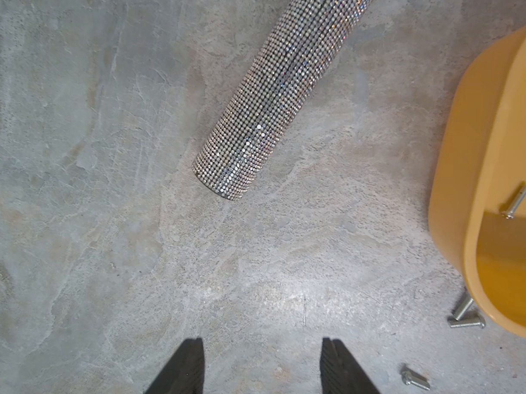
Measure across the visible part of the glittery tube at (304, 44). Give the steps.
Real size ~ 3.6 cm
Edges: (275, 26), (330, 62)
Size in the image = sqrt((330 - 275)**2 + (62 - 26)**2) = 66 px
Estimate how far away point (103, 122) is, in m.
0.20
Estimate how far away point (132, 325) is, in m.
0.23
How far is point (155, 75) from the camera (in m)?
0.20
